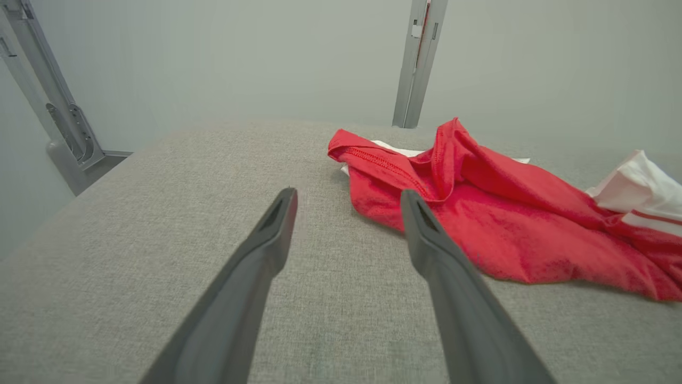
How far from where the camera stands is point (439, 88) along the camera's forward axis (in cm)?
67.8

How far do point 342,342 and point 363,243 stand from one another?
77mm

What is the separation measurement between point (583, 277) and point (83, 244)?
0.400 meters

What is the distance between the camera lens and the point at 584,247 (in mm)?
190

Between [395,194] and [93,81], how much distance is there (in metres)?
0.967

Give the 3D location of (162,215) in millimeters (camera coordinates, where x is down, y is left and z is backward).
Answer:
(30, 166, -239)

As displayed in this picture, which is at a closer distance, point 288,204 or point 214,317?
point 214,317

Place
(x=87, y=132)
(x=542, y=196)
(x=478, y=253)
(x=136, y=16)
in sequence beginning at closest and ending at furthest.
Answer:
(x=478, y=253), (x=542, y=196), (x=136, y=16), (x=87, y=132)

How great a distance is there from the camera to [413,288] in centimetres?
19.0

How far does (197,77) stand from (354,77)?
42.8cm

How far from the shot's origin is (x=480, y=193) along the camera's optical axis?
9.79 inches

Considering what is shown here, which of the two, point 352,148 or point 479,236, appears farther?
point 352,148

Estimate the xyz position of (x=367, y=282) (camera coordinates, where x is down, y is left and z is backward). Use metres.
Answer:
(0.073, -0.020, -0.192)

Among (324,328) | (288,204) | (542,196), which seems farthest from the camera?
(542,196)

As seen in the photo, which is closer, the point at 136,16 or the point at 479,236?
the point at 479,236

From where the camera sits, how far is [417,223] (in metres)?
0.088

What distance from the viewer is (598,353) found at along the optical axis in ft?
0.520

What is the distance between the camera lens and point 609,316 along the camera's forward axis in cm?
17.7

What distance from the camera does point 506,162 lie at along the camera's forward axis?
23.7 cm

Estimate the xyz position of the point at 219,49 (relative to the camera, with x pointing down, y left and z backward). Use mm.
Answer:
(-344, 309, -658)

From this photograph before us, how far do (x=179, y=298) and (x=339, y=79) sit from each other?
625 mm

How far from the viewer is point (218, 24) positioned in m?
0.626

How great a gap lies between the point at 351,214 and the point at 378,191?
3.6 centimetres
